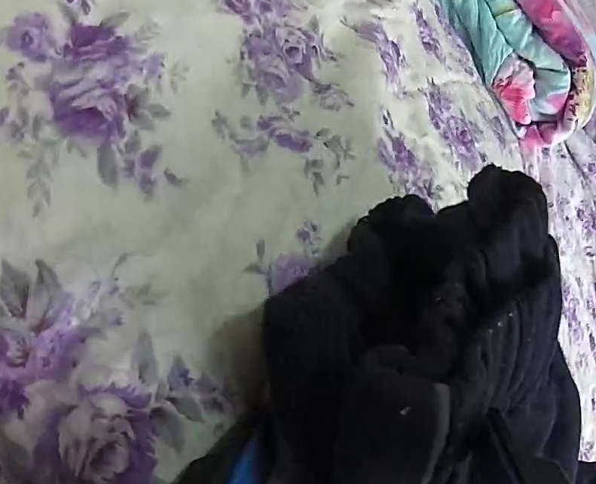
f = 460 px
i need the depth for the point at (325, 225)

15.4 cm.

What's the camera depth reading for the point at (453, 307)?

10.3 cm.

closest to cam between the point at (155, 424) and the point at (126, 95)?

The point at (155, 424).

